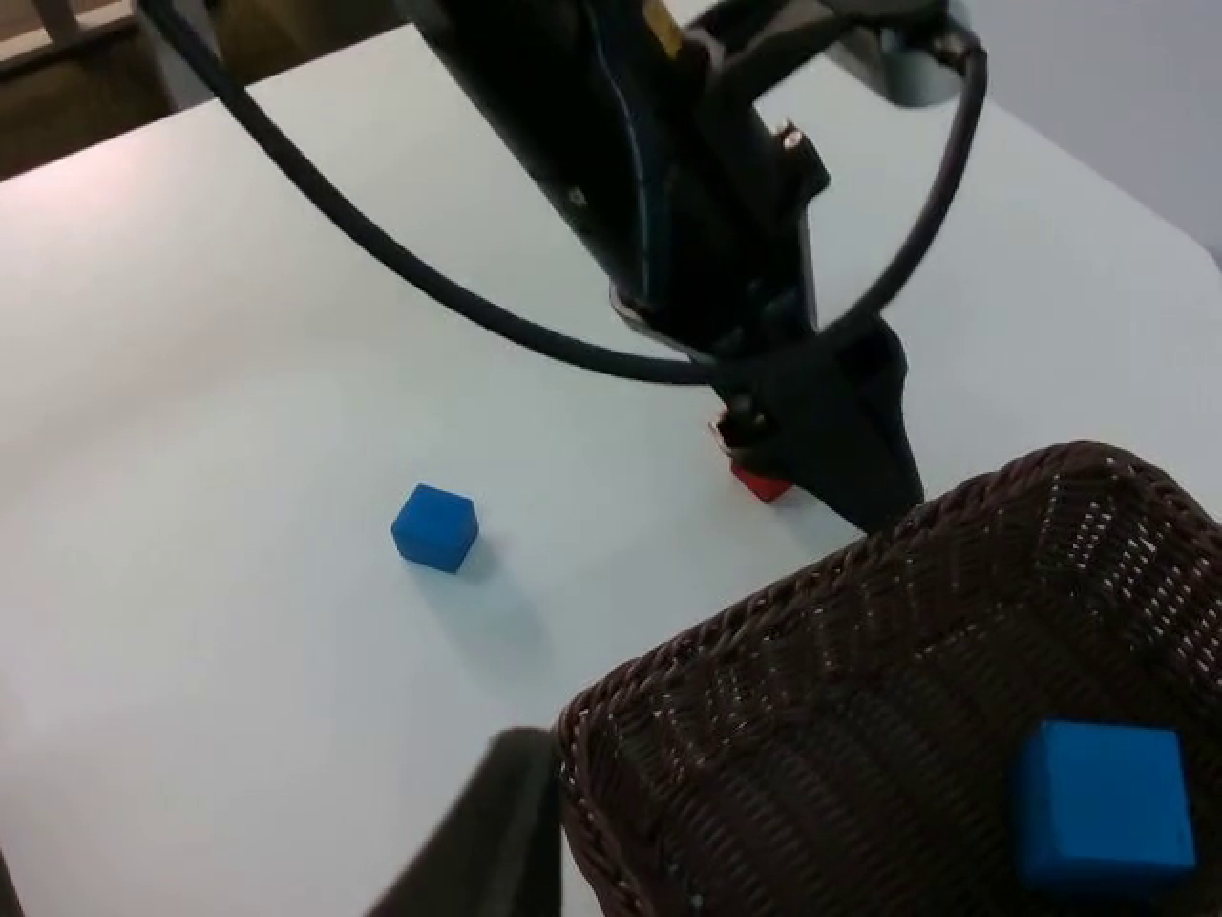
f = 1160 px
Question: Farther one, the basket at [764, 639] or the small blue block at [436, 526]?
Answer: The small blue block.

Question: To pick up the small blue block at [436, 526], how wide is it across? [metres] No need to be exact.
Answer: 0.04 m.

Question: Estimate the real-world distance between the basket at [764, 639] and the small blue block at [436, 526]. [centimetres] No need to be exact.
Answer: 17 cm.

